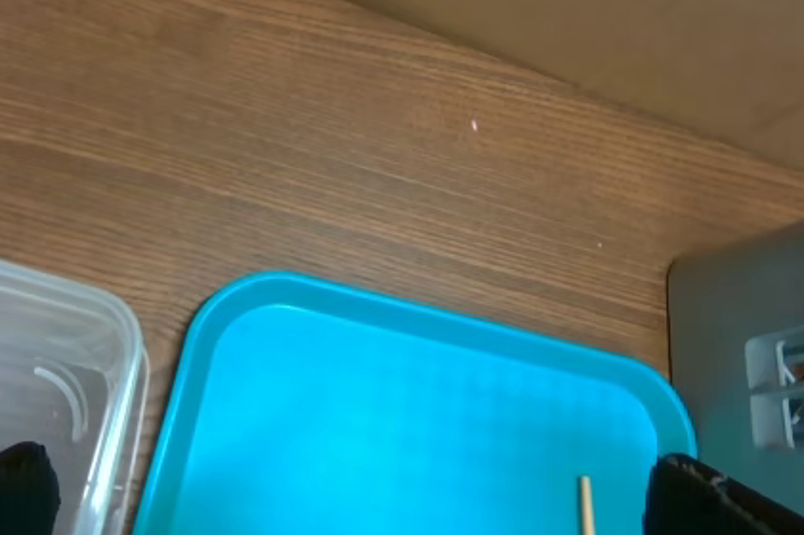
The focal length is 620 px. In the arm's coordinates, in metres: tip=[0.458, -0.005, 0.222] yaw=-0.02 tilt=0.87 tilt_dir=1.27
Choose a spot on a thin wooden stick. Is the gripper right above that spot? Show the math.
Thin wooden stick: at (587, 492)
Where the gripper would land: (204, 488)
Offset right in the picture ≈ 0.214 m
Offset up in the picture ≈ 0.000 m
Picture right, in the arm's axes = (cos(yaw), sin(yaw)) = (cos(-0.02), sin(-0.02)) = (1.000, -0.020)
Picture up, in the arm's axes = (-sin(yaw), cos(yaw)) = (0.020, 1.000)
Move = offset right · picture right + offset up · picture up = 0.214 · (1.000, -0.020) + 0.000 · (0.020, 1.000) = (0.214, -0.004) m
Goal = tip + move = (0.458, -0.005) + (0.214, -0.004) = (0.672, -0.009) m
Distance to move = √(0.214² + (-0.004)²) = 0.214 m
Lined up (within 0.02 m)? 0.214 ≥ 0.02, so no
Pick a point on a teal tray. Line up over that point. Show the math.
Teal tray: at (386, 428)
Where the gripper would land: (204, 488)
Offset right in the picture ≈ 0.092 m
Offset up in the picture ≈ 0.031 m
Picture right, in the arm's axes = (cos(yaw), sin(yaw)) = (cos(-0.02), sin(-0.02)) = (1.000, -0.020)
Picture up, in the arm's axes = (-sin(yaw), cos(yaw)) = (0.020, 1.000)
Move = offset right · picture right + offset up · picture up = 0.092 · (1.000, -0.020) + 0.031 · (0.020, 1.000) = (0.093, 0.029) m
Goal = tip + move = (0.458, -0.005) + (0.093, 0.029) = (0.551, 0.024) m
Distance to move = √(0.093² + 0.029²) = 0.097 m
Already lined up (within 0.02 m)? 0.097 ≥ 0.02, so no
